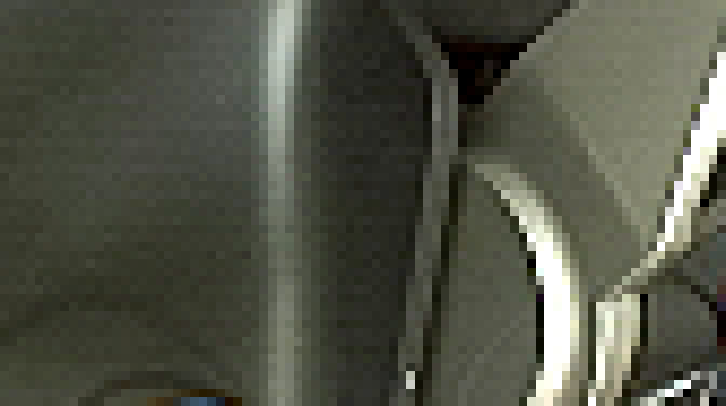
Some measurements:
Query: From point (583, 90), how far is point (12, 56)?
[a] 148.0 centimetres
[b] 15.4 centimetres
[c] 69.6 centimetres
[d] 32.7 centimetres
Result: b
Query: How far is it from point (194, 289) over to point (643, 280)?
[a] 30.0 centimetres
[b] 65.0 centimetres
[c] 13.8 centimetres
Result: c
Query: How far is point (643, 280) from me, looking through this camera?
[a] 22.7 centimetres
[b] 103.7 centimetres
[c] 48.5 centimetres
Result: a
Query: Compared with point (194, 289), is point (12, 56) closer to the camera?
[a] Yes
[b] No
Result: a
Query: How far away from the viewer does point (583, 90) sit?
[a] 22.6 centimetres
[b] 42.0 centimetres
[c] 78.3 centimetres
Result: a
Query: What is the depth value of point (557, 246)?
[a] 22.8 centimetres
[b] 13.2 centimetres
Result: a
Query: In this picture, how far from the camera is point (168, 12)?
[a] 13.3 centimetres
[b] 22.7 centimetres
Result: b
